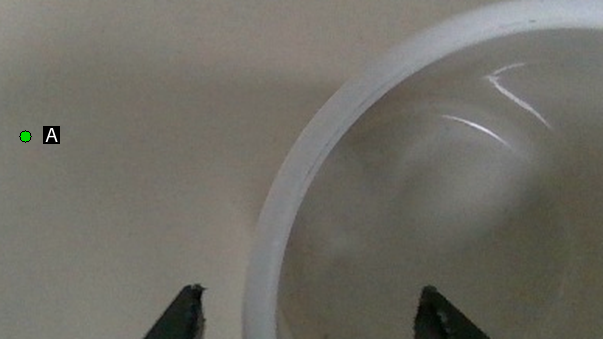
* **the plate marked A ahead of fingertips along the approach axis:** 7.9 cm
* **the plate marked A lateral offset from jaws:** 7.0 cm left
